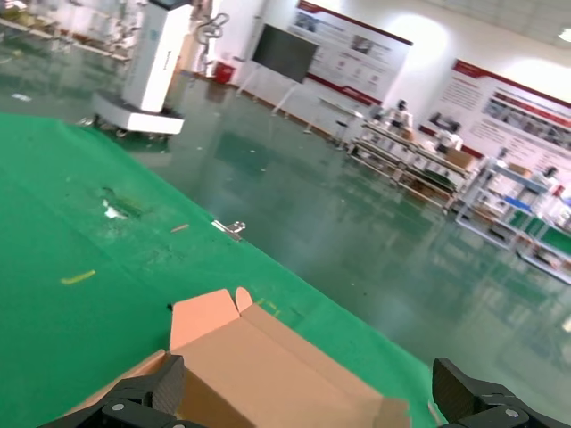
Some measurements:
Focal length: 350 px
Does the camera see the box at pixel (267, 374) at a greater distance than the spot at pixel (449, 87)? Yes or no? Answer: no
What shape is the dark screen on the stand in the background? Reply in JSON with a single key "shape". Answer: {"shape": "rectangular"}
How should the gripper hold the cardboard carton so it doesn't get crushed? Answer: Grip it gently by a flap or side wall, using light force since cardboard dents easily.
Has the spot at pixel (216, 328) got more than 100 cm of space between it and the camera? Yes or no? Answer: no
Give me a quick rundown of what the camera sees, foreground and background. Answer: A cardboard box sits on a green-covered surface in the foreground, with black gripper fingers at the bottom edge of the view. Behind it is a large room with a shiny green floor, a screen on a stand, and some benches and racks. Big posters with red trim hang on the white walls, and the whole view is tilted.
